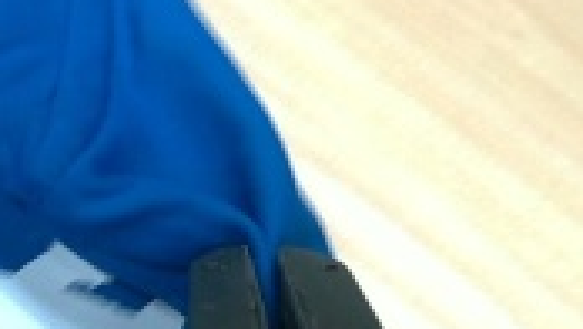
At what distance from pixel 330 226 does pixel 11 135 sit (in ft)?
0.210

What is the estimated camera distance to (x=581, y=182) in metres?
0.174

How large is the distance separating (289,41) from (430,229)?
0.052m

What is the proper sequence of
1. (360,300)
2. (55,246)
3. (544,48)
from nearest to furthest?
(360,300)
(55,246)
(544,48)

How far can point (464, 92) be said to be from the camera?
17.6 cm

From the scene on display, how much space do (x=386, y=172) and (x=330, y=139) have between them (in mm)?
14

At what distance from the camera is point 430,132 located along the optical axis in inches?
6.61

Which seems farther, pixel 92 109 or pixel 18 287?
pixel 92 109

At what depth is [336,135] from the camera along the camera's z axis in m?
0.160

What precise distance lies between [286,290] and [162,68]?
0.060 metres

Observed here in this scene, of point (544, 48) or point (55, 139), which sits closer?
point (55, 139)

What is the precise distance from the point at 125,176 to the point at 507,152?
0.297 feet

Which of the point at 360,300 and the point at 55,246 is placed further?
the point at 55,246

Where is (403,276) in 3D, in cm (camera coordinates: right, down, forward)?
(2.2, 2.3, 14.8)

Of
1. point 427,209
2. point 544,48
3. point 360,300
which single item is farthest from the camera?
point 544,48

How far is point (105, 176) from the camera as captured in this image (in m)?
0.122

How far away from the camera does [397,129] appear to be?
0.165m

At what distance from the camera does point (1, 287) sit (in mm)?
104

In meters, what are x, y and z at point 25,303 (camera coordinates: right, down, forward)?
(-0.040, 0.021, 0.104)

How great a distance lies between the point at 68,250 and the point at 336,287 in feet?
0.149

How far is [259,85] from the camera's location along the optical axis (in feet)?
0.525

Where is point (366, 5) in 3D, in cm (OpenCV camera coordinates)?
(1.7, -3.7, 18.0)

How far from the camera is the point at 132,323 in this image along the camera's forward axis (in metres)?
0.109
